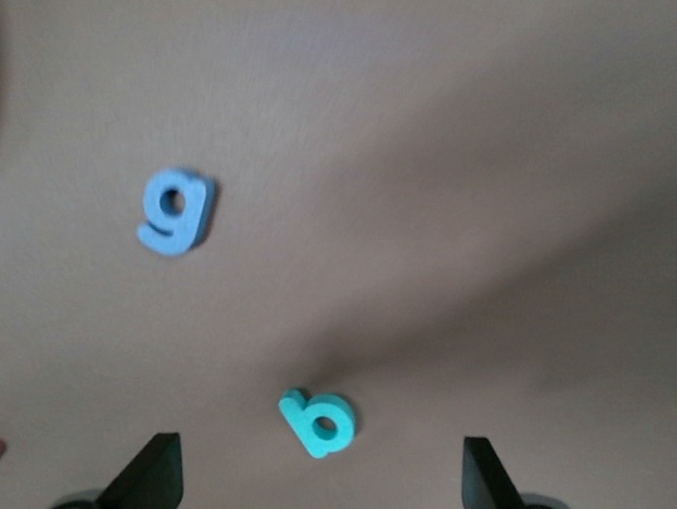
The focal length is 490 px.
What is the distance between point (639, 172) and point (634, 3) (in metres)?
0.057

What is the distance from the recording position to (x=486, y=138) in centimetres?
17.6

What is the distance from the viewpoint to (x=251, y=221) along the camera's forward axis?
0.644 ft

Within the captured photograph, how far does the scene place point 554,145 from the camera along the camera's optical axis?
17.4 cm

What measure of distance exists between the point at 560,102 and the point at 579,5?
1.23 inches

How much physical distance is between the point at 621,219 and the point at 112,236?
7.93 inches

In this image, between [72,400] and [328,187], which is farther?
[72,400]

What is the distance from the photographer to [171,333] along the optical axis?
8.38 inches

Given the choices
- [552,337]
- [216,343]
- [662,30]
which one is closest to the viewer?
[662,30]

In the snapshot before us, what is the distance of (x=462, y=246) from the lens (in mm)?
187

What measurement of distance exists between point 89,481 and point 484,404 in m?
0.193

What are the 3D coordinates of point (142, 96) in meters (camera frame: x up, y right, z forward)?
(0.061, -0.075, 0.191)

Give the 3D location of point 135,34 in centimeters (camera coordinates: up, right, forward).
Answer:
(8.2, -7.6, 18.6)

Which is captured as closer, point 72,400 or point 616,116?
point 616,116

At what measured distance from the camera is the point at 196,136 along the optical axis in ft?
0.628

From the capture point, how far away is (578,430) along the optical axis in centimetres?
19.7

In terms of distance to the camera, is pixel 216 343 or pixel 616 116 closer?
pixel 616 116

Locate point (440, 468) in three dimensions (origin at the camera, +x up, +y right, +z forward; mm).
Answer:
(-95, 45, 210)

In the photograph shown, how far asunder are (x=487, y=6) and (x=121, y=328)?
0.194m

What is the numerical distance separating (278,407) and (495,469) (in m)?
0.114

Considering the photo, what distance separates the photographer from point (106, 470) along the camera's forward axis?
0.770 feet

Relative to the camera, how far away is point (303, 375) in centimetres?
20.9

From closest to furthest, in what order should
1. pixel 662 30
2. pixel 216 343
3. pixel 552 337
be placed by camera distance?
pixel 662 30 → pixel 552 337 → pixel 216 343
